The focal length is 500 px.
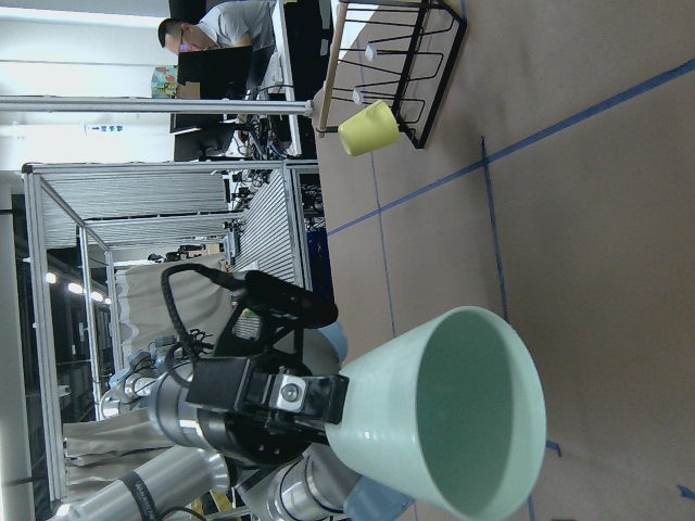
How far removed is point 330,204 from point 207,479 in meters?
0.960

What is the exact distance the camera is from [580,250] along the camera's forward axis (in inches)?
23.12

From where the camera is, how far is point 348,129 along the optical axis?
81.6cm

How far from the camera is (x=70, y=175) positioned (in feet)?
6.479

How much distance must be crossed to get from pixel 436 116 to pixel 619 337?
0.475 m

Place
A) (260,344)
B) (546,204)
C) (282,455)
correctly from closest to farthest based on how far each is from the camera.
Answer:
1. (282,455)
2. (260,344)
3. (546,204)

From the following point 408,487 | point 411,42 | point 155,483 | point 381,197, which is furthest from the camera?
point 381,197

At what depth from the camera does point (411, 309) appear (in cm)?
102.7

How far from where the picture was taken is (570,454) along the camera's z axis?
638 millimetres

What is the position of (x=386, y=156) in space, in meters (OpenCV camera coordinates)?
(0.079, -0.217, 1.064)

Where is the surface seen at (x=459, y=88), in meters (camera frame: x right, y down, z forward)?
(0.173, -0.266, 0.783)

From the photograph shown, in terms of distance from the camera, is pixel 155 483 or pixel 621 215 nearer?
pixel 621 215

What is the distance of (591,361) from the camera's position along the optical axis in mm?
589

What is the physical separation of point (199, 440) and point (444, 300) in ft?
2.065

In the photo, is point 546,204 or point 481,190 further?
point 481,190

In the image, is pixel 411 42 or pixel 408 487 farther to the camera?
pixel 411 42

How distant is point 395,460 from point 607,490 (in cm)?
49.1

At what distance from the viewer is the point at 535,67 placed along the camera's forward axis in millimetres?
623

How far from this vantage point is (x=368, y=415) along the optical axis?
9.65 inches

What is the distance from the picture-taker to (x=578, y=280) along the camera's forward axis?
0.596m

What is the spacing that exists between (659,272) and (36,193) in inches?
78.44

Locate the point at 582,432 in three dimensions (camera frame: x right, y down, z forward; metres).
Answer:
(0.286, 0.213, 0.614)

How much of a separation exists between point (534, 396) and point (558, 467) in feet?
1.621
